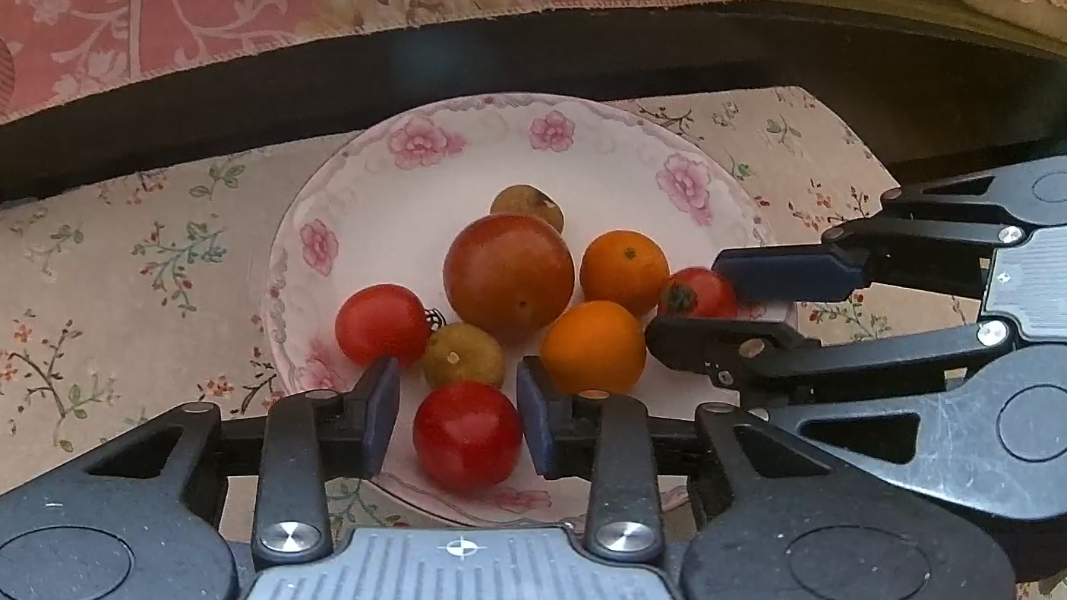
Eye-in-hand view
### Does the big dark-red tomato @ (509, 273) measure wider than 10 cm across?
No.

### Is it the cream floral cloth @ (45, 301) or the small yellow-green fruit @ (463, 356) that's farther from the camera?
The cream floral cloth.

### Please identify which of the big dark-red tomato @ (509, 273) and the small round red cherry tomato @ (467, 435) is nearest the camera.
The small round red cherry tomato.

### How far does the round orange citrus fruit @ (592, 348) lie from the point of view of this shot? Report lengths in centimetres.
Approx. 16.2 cm.

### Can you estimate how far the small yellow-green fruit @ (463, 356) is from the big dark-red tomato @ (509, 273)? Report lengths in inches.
Approx. 1.1 in.

